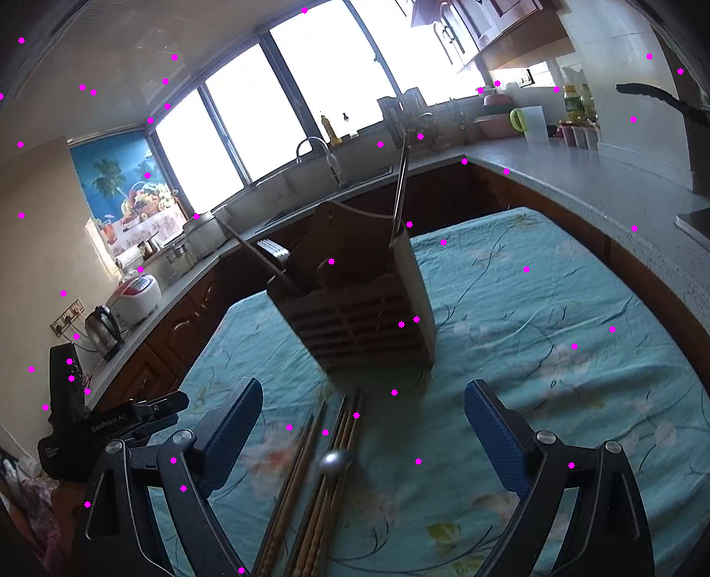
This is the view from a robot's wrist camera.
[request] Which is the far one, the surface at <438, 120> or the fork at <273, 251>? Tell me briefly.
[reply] The surface at <438, 120>, I'd say.
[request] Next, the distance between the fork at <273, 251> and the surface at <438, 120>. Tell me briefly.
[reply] Somewhere around 141.5 cm.
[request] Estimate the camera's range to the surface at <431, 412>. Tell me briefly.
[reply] Roughly 23.2 cm from the viewpoint.
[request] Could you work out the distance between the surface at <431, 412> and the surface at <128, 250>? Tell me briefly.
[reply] Best guess: 198.4 cm.
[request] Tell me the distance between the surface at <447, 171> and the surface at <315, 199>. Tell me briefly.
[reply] They're about 75.7 cm apart.
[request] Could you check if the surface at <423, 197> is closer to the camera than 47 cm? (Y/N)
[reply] N
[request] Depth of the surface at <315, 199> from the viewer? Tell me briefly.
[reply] The depth is 146.3 cm.
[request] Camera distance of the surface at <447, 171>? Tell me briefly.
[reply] 104.9 cm, roughly.
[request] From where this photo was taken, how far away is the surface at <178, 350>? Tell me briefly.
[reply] Somewhere near 103.7 cm.
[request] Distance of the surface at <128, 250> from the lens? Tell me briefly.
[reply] Estimated at 130.0 cm.
